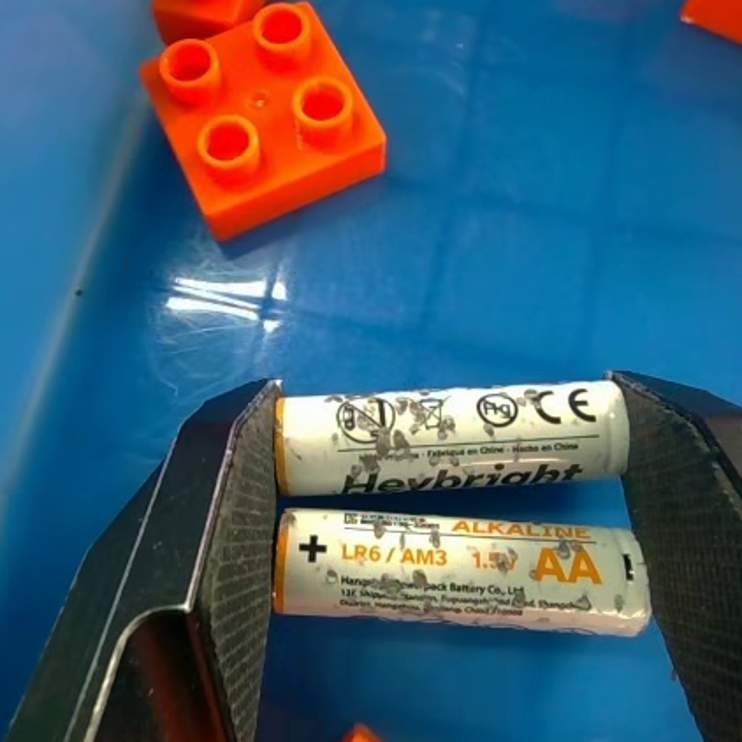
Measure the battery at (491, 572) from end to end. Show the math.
Real size ≈ 4.9 cm
Edge pixels: (276, 559), (647, 583)
Apparent size = sqrt((647 - 276)^2 + (583 - 559)^2) = 372 px
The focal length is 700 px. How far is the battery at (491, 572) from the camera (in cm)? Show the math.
Distance from the camera = focal length * real size / apparent size = 700 * 4.9 / 372 = 9.2 cm
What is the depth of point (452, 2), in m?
0.129
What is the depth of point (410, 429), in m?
0.097
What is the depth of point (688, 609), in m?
0.078
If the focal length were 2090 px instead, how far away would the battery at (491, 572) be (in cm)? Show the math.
Distance from the camera = focal length * real size / apparent size = 2090 * 4.9 / 372 = 27.5 cm
